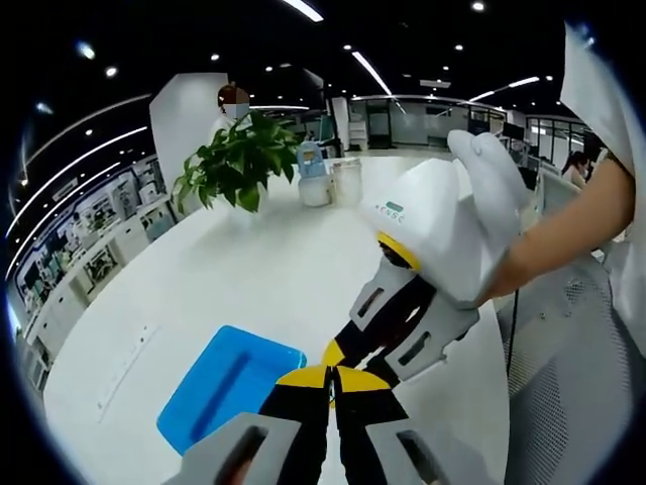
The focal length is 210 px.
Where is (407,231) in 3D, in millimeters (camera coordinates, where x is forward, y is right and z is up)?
(80, 29, 11)

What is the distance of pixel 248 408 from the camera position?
188 mm

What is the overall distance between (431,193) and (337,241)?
386 millimetres

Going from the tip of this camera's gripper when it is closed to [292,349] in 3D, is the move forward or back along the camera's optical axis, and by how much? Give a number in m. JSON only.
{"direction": "forward", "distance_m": 0.086}

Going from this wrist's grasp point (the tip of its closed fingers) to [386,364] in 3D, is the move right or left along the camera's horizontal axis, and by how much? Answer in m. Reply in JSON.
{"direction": "right", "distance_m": 0.031}

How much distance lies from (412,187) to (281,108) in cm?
535.1

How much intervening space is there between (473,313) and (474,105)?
663.2 centimetres

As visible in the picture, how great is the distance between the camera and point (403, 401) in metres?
0.183

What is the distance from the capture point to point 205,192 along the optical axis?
467 millimetres

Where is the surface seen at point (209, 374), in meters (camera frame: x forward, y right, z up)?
(0.198, -0.150, -0.137)

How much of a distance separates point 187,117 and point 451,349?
3.241 metres

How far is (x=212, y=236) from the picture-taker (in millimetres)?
596

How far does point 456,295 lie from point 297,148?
0.589 m

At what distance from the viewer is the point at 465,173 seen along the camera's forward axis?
7.5cm

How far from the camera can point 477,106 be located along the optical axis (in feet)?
11.821

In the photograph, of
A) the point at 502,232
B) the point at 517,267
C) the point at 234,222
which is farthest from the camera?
the point at 234,222

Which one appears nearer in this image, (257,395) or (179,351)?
(257,395)

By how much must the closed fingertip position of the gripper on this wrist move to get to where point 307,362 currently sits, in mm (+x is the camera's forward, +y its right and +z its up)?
(127, -36, -67)

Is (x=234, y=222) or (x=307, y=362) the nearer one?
(x=307, y=362)

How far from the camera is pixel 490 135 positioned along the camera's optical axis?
0.060 metres

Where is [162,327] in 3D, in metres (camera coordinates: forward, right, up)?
(0.300, -0.335, -0.131)

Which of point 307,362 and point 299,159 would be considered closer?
point 307,362

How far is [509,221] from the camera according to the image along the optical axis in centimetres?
6.1

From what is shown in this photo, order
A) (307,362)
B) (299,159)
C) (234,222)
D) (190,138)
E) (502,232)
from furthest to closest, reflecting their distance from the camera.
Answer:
(190,138), (234,222), (299,159), (307,362), (502,232)

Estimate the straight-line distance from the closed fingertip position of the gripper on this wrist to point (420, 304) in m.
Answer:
0.072

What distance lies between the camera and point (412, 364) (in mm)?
117

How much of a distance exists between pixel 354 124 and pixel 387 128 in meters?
0.886
